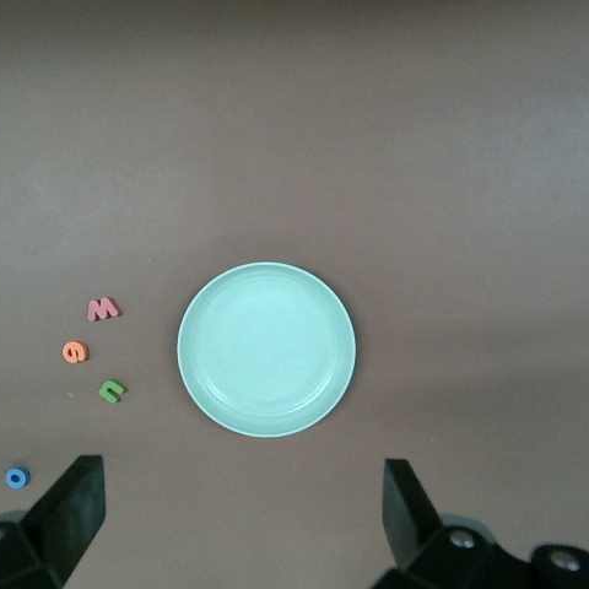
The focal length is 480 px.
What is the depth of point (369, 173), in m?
0.530
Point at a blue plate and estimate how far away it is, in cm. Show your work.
Pixel: (266, 336)
Edges: (178, 349), (355, 349)
Size in pixels = 355 − 178 = 177 px
True size ≈ 19.7 cm
Depth = focal length × true size / size in pixels = 480 × 19.7 / 177 = 53.4 cm
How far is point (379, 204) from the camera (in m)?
0.533
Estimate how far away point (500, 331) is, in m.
0.545
